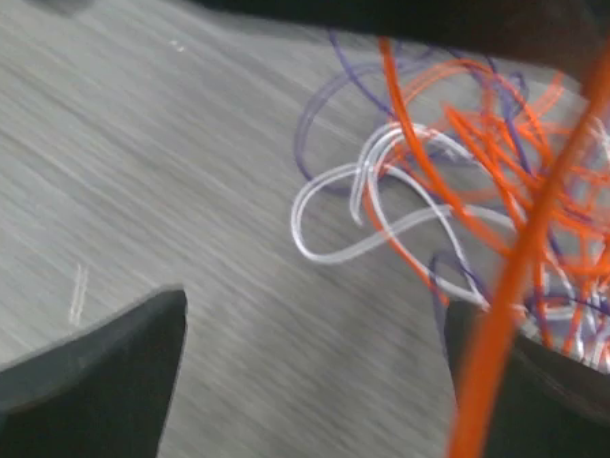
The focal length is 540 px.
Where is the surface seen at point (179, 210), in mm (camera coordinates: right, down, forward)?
(-52, -8, 224)

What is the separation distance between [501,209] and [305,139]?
89 millimetres

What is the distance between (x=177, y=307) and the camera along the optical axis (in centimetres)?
14.2

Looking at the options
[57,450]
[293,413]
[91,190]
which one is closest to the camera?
[57,450]

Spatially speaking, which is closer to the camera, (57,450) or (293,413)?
(57,450)

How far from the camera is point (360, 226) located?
221mm

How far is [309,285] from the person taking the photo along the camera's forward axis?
212 mm

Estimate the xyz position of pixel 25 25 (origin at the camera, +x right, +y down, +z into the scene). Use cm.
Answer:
(-13.3, -9.7, 25.8)

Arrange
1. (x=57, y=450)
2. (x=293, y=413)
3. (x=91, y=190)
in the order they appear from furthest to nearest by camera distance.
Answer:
(x=91, y=190), (x=293, y=413), (x=57, y=450)

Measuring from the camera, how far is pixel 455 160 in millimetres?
232

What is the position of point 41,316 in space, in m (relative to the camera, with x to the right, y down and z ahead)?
(-0.102, 0.034, 0.208)

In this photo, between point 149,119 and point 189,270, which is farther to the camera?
point 149,119

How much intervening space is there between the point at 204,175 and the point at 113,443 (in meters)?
0.15

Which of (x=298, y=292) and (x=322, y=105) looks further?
(x=322, y=105)

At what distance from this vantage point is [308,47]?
0.831 feet

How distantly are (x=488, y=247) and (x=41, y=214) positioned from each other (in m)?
0.18

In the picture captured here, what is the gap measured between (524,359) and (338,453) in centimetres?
11.7

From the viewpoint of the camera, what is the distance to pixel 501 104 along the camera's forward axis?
0.24 metres

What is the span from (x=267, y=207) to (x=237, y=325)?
0.05 metres

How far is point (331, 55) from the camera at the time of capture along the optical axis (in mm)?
252

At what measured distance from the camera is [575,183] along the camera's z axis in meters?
0.23

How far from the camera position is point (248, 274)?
0.701 feet

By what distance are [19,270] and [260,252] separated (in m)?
0.10
